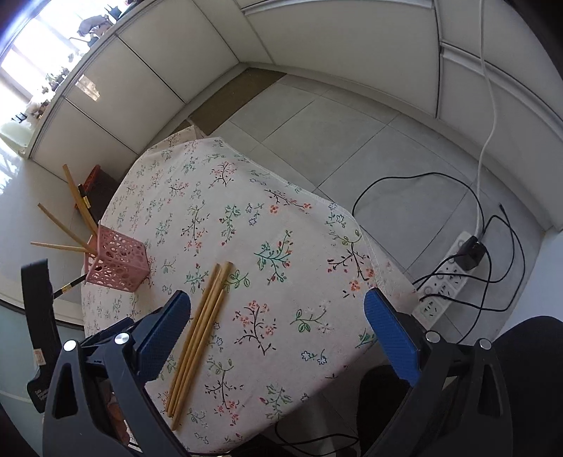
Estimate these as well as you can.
depth of the power strip at 447,278
No need to be exact. 0.31 m
depth of the holder at 118,262
No need to be exact. 0.26 m
depth of the point at 142,233
No need to be exact. 0.36 m
depth of the point at 284,342
No need to be exact. 0.19 m
depth of the loose chopsticks at 201,334
No need to be exact. 0.22 m
depth of the point at 318,146
No need to be exact. 0.59 m
I'm wondering how far the power strip at 447,278 is from the holder at 118,262. No need to be exact. 0.57 m
